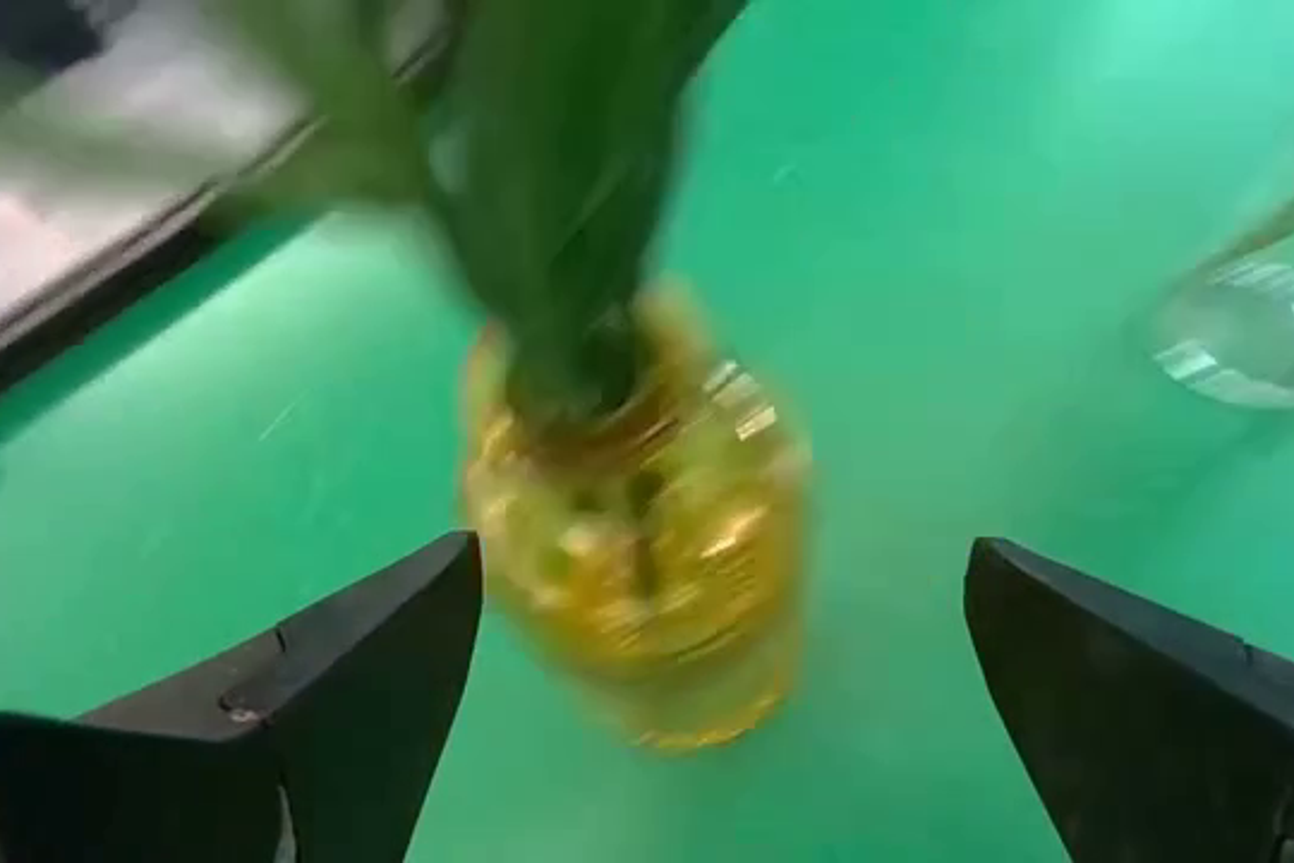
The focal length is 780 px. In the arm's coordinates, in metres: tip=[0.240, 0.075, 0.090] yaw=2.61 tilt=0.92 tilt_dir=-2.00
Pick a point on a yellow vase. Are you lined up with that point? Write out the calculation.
Yellow vase: pixel (633, 540)
Spot straight below the gripper: (710, 643)
Offset right in the image ≈ -0.010 m
Offset up in the image ≈ 0.011 m
Image right, in the arm's axes = (cos(yaw), sin(yaw)) = (cos(2.61), sin(2.61)) = (-0.862, 0.507)
Image up, in the arm's axes = (-sin(yaw), cos(yaw)) = (-0.507, -0.862)
Move = offset right × image right + offset up × image up = -0.010 × (-0.862, 0.507) + 0.011 × (-0.507, -0.862) = (0.003, -0.015) m
Goal = tip + move = (0.240, 0.075) + (0.003, -0.015) = (0.243, 0.060) m
Length of the move = √(0.003² + (-0.015)²) = 0.015 m
Lined up (within 0.02 m)? 0.015 < 0.02, so yes
